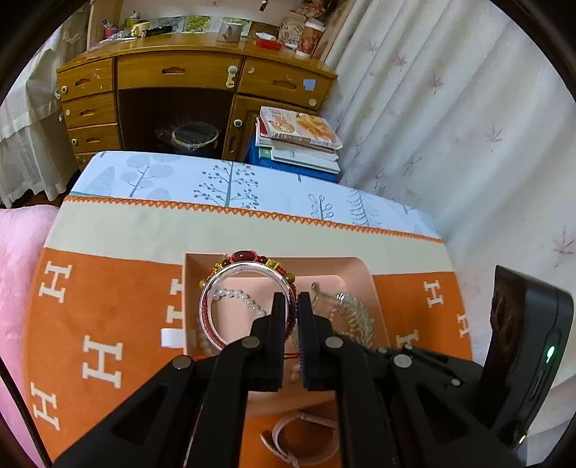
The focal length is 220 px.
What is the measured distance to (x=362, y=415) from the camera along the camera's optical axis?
0.044 meters

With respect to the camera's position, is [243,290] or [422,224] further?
[422,224]

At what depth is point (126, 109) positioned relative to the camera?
63.8 centimetres

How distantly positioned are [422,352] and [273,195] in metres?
0.252

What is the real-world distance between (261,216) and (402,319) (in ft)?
0.753

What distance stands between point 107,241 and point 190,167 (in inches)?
5.92

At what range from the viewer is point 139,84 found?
0.518m

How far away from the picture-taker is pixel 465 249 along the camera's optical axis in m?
0.338

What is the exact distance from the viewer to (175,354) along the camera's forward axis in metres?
0.161

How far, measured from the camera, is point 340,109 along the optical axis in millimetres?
698

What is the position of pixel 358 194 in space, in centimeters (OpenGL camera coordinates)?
(12.1, 8.4, -35.7)

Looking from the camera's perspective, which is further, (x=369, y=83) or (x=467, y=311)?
(x=369, y=83)

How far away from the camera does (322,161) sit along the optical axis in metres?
0.658

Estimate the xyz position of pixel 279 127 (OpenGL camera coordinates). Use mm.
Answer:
(-20, 334, -576)

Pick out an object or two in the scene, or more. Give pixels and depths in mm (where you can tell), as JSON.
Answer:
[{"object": "pink tray", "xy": [367, 277], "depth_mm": 216}, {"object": "pink strap watch", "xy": [302, 436]}, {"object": "pink blanket", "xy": [18, 270]}, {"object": "pearl bracelet", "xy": [243, 297]}, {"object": "orange cloth", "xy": [108, 306], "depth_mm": 156}, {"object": "wooden desk", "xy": [180, 83], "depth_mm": 575}]

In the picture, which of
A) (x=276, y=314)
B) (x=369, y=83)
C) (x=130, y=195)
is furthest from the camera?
(x=369, y=83)

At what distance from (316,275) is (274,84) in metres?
0.746

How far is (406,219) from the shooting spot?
1.227 feet
